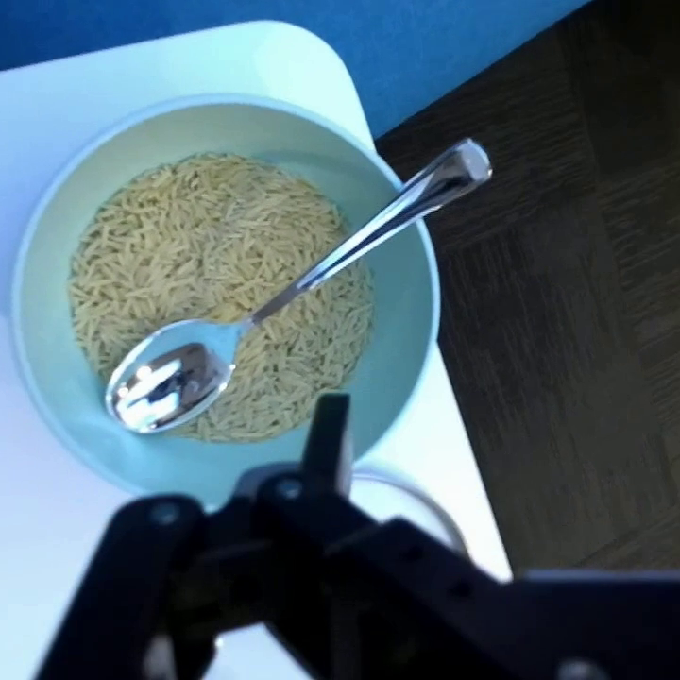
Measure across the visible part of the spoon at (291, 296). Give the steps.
Actual size ≈ 16.8 cm
Edge pixels: (112, 416), (490, 164)
Size in the image = √((490 - 112)² + (416 - 164)²) = 454 px
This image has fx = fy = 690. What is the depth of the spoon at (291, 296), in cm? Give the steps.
Distance from the camera = focal length × actual size / size in the image = 690 × 16.8 / 454 = 25.5 cm
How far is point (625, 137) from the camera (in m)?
1.115
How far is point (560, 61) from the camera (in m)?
1.055
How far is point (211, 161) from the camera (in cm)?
27.8
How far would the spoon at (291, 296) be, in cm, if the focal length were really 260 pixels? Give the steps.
Distance from the camera = focal length × actual size / size in the image = 260 × 16.8 / 454 = 9.6 cm
